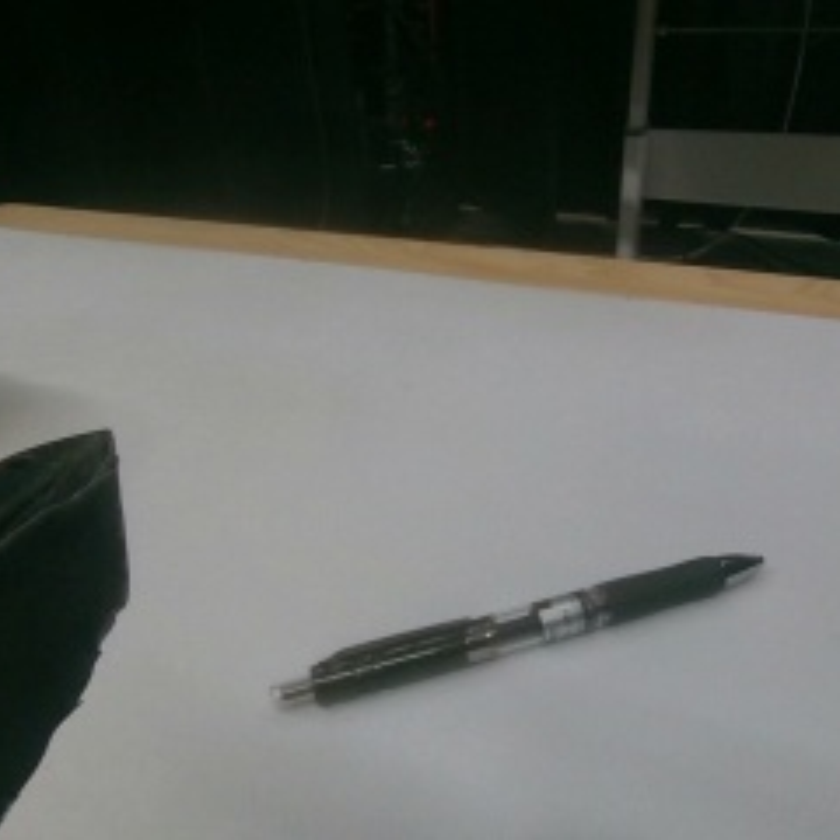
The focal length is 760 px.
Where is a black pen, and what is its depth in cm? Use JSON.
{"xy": [439, 649], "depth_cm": 20.9}
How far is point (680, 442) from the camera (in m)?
0.293
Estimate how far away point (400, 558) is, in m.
0.252
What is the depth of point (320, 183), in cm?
157.6
